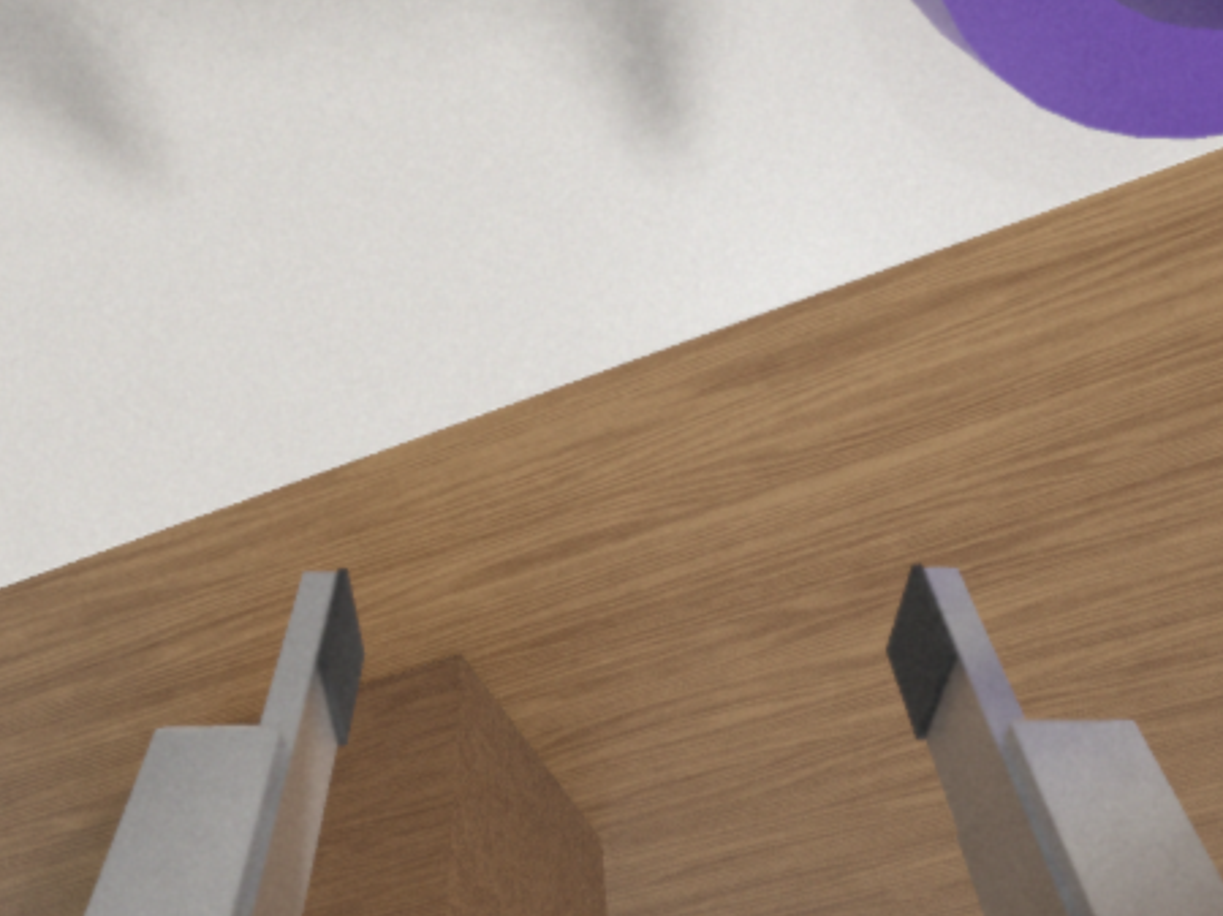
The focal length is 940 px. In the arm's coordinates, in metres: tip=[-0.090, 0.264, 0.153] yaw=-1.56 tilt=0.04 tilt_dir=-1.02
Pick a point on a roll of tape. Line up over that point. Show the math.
Roll of tape: at (1039, 6)
Going straight down, the gripper lands at: (594, 343)
Offset right in the picture ~ 0.066 m
Offset up in the picture ~ 0.075 m
Picture right, in the arm's axes = (cos(yaw), sin(yaw)) = (cos(-1.56), sin(-1.56)) = (0.011, -1.000)
Picture up, in the arm's axes = (-sin(yaw), cos(yaw)) = (1.000, 0.011)
Move = offset right * picture right + offset up * picture up = 0.066 * (0.011, -1.000) + 0.075 * (1.000, 0.011) = (0.076, -0.065) m
New position = tip + move = (-0.090, 0.264) + (0.076, -0.065) = (-0.014, 0.199) m
Length of the move = sqrt(0.076**2 + (-0.065)**2) = 0.100 m
Lined up already (within 0.02 m)? 0.100 >= 0.02, so no
